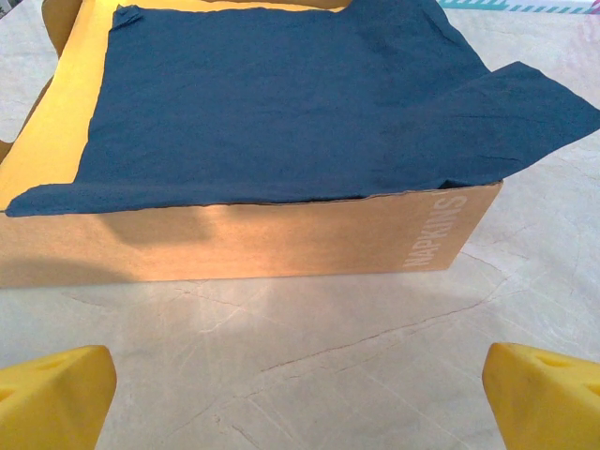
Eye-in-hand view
Guess how far pixel x=471, y=252 is from the lens. Measure in millimeters.

177 millimeters.

camera to pixel x=512, y=266 distance pls
Measure in millimeters.

173 millimeters.

Relative to the camera, is pixel x=579, y=393 nearer than pixel x=322, y=403? Yes or no?

Yes.

What's the range from the camera to pixel x=119, y=169 in millimeters?

163 millimeters.

i need the depth for pixel x=590, y=153
Measure in millimeters.

224 millimeters.

Roughly how far is pixel x=579, y=393 from pixel x=405, y=403 in the actual scene in millimeters?

80 millimeters.

What's the depth of pixel x=405, y=403 in this frame in millimeters?

136 millimeters.

Now find how far pixel x=590, y=153 is from pixel x=322, y=403. Measure in millimeters.

222 millimeters.

